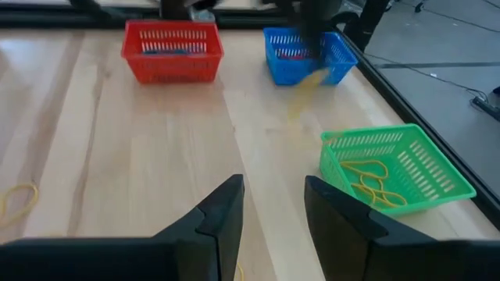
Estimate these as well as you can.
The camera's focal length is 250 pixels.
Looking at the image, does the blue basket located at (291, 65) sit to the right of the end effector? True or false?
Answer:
true
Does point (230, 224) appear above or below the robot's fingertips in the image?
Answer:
below
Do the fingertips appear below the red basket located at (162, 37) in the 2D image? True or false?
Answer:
true
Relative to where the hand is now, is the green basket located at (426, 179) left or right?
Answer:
right
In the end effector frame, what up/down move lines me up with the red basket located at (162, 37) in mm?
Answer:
72 up
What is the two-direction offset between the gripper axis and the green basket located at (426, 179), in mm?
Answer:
221 right and 108 down
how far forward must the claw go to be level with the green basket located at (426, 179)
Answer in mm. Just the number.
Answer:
198
